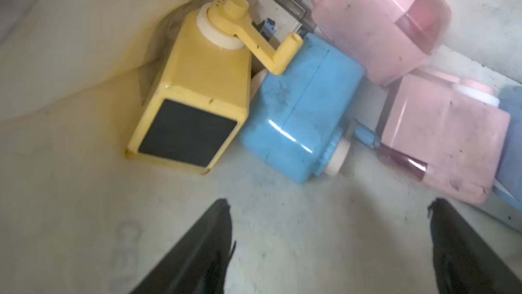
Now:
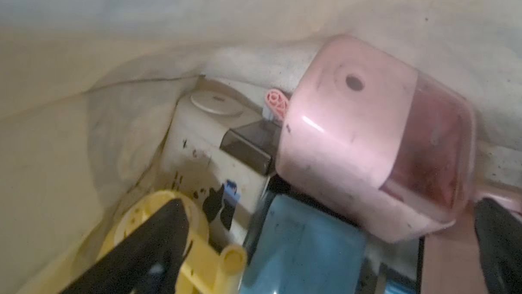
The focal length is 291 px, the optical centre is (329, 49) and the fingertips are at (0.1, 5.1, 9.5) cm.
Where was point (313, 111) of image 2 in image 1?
out of view
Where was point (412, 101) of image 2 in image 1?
out of view
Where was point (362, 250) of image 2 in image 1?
[359, 78]
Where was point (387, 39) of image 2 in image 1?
out of view
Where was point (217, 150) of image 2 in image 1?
out of view
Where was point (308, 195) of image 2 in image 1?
[330, 38]
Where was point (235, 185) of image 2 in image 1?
[273, 23]
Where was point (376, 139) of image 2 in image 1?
out of view
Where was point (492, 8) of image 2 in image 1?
out of view
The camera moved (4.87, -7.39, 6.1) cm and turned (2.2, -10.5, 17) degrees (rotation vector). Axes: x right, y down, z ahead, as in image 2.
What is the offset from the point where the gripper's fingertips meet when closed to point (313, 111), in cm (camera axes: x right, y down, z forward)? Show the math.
Same point in image 1: out of view, so can't triangulate
Estimated depth ~ 11.3 cm
Right of the camera ~ -0.6 cm
Down from the camera ~ 2.2 cm
From the fingertips = (right, down, depth) - fingertips = (-0.6, 2.2, 11.3) - (0.1, 5.1, 9.5) = (-0.7, -2.9, 1.8) cm
Between the fingers? no
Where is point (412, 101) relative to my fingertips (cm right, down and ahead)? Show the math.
Same point in image 1: out of view, so can't triangulate
Estimated depth ~ 12.4 cm
Right of the camera = (x - centre x) * depth / focal length = (412 - 329) * 12.4 / 291 = 3.5 cm
Down from the camera = (y - centre y) * depth / focal length = (101 - 49) * 12.4 / 291 = 2.2 cm
From the fingertips = (right, down, depth) - fingertips = (3.5, 2.2, 12.4) - (0.1, 5.1, 9.5) = (3.4, -2.9, 2.9) cm
Between the fingers? no
